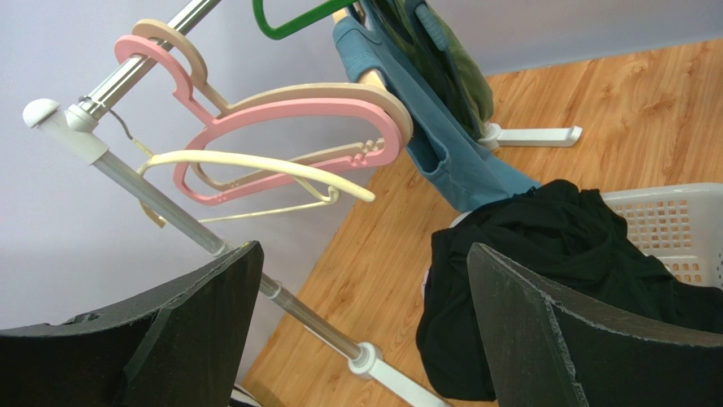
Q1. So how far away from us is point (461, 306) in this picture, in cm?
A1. approximately 46.3 cm

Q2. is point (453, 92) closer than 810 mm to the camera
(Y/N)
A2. Y

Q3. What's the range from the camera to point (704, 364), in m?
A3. approximately 0.046 m

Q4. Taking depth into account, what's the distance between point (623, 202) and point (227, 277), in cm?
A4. approximately 50.2 cm

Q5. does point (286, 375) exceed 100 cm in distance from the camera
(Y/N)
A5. N

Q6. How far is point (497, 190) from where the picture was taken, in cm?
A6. approximately 61.6 cm

